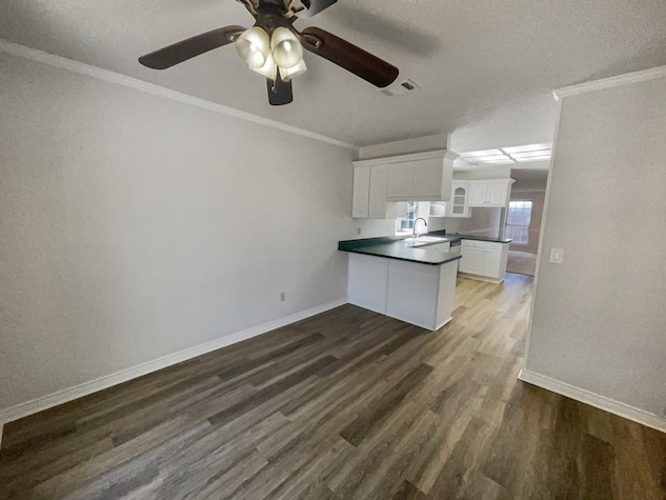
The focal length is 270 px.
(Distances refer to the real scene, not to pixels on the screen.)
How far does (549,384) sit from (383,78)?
275 centimetres

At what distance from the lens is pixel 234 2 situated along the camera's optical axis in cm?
130

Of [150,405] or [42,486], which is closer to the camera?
[42,486]

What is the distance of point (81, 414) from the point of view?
1911mm

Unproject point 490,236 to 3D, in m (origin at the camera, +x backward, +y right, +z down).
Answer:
(-7.11, 4.17, -0.35)

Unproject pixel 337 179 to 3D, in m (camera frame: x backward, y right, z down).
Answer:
(-3.87, 0.06, -1.01)

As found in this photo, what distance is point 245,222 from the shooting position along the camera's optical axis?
2903 millimetres

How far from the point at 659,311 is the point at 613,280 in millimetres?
293

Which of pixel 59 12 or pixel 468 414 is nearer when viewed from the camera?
pixel 59 12

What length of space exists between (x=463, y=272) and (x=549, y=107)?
4.39m

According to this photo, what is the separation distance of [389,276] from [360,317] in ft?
2.31

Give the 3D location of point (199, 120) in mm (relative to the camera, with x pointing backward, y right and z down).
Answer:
(-2471, -1229, -1187)

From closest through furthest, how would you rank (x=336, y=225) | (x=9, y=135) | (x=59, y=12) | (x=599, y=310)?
(x=59, y=12) → (x=9, y=135) → (x=599, y=310) → (x=336, y=225)

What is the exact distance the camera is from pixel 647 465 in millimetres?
1624

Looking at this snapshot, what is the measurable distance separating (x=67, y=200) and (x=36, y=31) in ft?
3.25

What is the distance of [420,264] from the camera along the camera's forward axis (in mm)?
3438

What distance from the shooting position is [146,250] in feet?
7.50

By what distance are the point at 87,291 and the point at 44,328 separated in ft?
1.10

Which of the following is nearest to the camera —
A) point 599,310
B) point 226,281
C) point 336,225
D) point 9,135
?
point 9,135

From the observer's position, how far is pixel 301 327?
3365mm

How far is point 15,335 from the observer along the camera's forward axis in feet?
5.90

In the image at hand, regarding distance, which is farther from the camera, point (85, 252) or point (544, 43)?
point (85, 252)

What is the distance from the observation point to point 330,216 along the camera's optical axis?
384 cm
